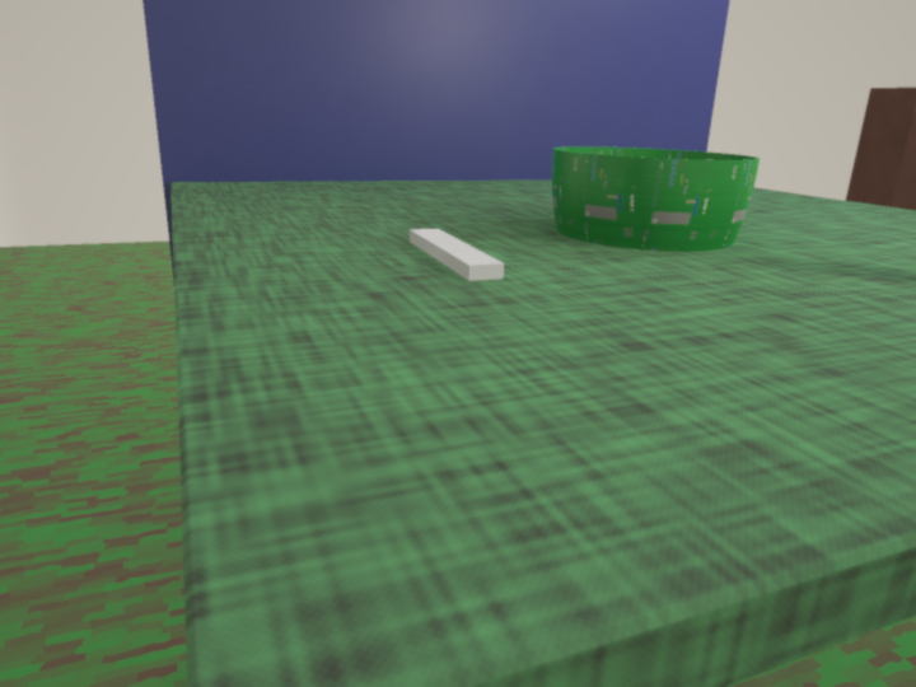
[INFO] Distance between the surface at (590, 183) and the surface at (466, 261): 17 cm
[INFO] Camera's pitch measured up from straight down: 71°
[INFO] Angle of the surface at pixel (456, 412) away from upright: 90°
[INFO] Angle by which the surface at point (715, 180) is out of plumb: 2°
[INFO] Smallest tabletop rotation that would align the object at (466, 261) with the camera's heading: 21°
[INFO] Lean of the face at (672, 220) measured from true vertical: 9°
